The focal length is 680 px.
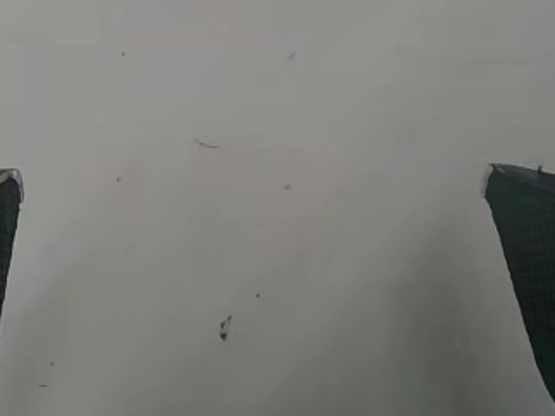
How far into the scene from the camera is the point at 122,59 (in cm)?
17.1

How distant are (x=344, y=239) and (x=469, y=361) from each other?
0.106 ft

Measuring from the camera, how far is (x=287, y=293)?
0.137 meters

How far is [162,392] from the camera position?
0.424ft

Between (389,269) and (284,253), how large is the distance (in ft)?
0.068

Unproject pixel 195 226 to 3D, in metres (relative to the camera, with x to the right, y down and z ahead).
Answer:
(-0.018, 0.004, 0.146)

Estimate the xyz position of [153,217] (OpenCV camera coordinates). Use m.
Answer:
(-0.027, 0.002, 0.147)

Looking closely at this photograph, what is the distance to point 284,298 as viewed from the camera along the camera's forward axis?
0.449ft

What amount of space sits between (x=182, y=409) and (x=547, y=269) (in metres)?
0.069

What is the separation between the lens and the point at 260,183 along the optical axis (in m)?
0.150

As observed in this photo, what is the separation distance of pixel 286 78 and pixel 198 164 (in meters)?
0.031

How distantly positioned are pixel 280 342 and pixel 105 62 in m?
0.086

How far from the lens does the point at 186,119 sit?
0.525 feet

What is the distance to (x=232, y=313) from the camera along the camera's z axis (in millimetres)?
136

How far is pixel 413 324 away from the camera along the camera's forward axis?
0.130 m

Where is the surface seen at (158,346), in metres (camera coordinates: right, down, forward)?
(-0.023, 0.027, 0.133)

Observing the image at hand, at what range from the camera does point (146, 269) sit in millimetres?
141

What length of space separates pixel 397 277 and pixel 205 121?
0.187 feet
